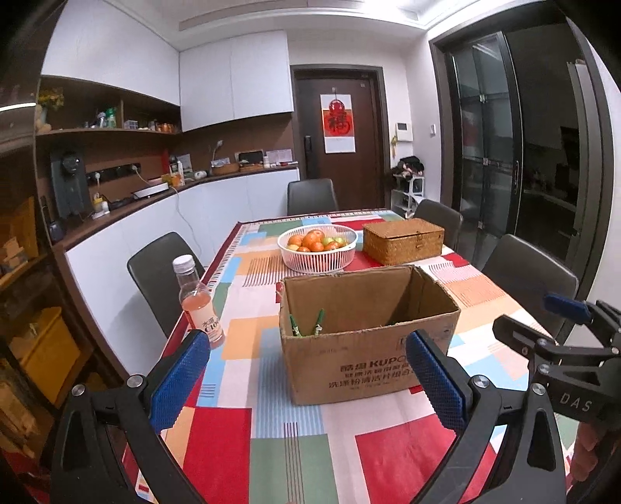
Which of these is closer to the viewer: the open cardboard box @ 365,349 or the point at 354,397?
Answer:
the open cardboard box @ 365,349
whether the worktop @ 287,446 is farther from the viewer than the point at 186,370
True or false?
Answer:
true
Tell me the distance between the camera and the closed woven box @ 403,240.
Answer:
about 669mm
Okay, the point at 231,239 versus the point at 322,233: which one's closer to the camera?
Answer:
the point at 322,233
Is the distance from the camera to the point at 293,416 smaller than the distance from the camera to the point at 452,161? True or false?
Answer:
true
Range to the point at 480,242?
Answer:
about 1555mm
